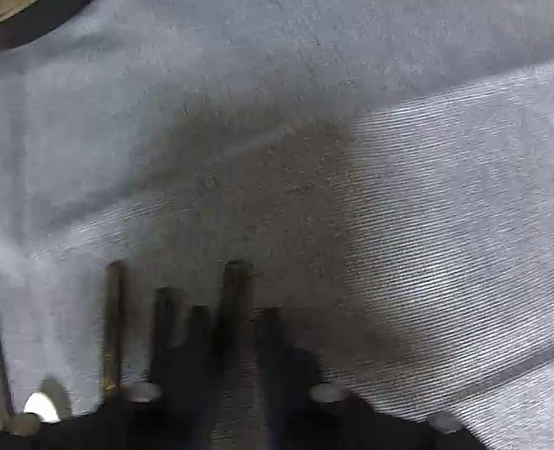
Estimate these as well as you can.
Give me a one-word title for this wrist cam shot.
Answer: Gripper
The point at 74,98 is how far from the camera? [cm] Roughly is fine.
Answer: 18 centimetres
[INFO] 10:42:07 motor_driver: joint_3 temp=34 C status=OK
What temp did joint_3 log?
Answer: Joint_3 logged 34 C.
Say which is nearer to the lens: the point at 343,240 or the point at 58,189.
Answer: The point at 343,240
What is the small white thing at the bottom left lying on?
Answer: The grey fabric
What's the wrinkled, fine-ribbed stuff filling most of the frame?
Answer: Grey cloth
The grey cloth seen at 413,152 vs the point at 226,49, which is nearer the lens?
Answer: The grey cloth seen at 413,152
